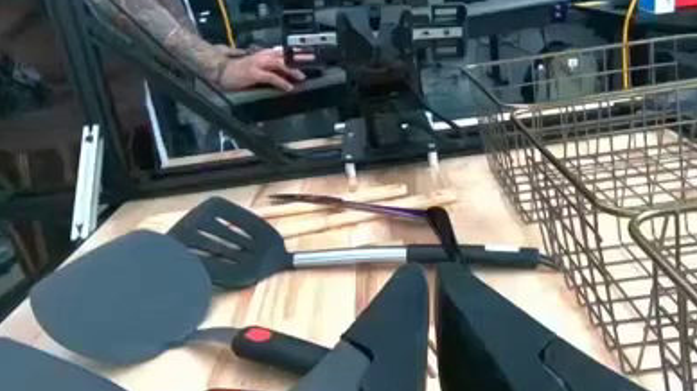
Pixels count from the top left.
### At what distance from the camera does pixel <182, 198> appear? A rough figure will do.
77 cm.

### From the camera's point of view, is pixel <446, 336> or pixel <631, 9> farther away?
Pixel <631, 9>.

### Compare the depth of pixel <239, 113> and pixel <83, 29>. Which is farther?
Pixel <239, 113>.

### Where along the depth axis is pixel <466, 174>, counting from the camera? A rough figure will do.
69 cm.

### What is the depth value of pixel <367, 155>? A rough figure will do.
75 cm.

